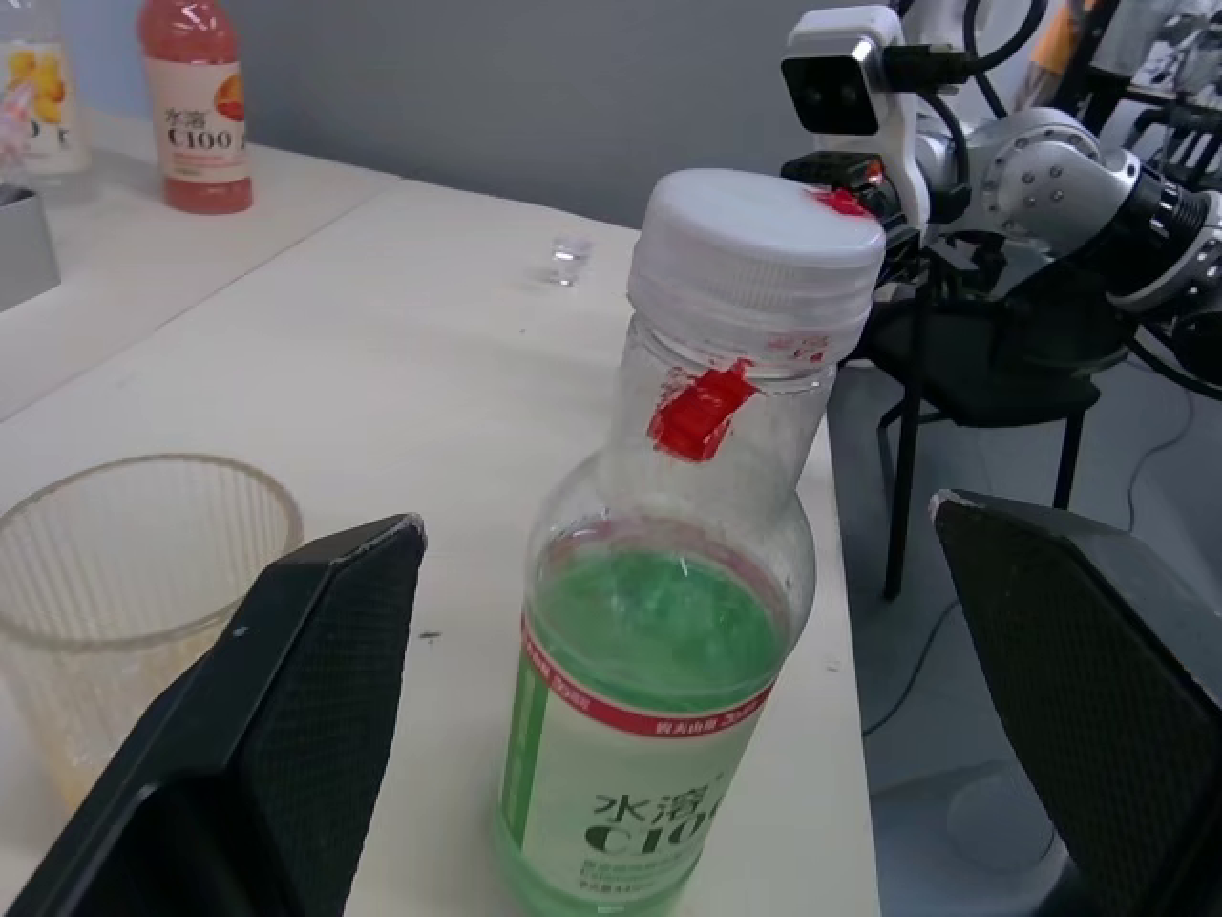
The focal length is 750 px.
Tell me the distance from the viewpoint to the white cap. I need it in mm.
The white cap sits about 113 millimeters away.

What's the white cap's width? I need it in mm.
About 39 millimeters, judging by the image.

Estimate the camera's range to the liquid seen at 659,631. I need it in mm.
150 millimeters or so.

